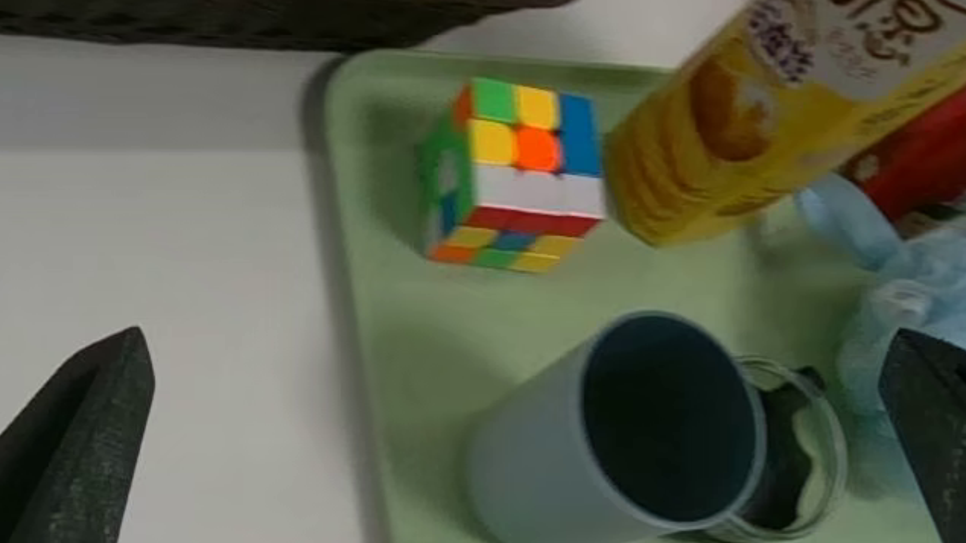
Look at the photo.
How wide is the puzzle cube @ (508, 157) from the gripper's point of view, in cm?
Around 7.7 centimetres
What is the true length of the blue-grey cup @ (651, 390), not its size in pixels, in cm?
Around 11.1 centimetres
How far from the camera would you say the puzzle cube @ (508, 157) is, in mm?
Around 379 millimetres
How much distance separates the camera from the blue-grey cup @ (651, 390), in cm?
Around 35.7 centimetres
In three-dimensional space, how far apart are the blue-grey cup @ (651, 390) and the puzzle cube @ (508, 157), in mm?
Around 105 millimetres
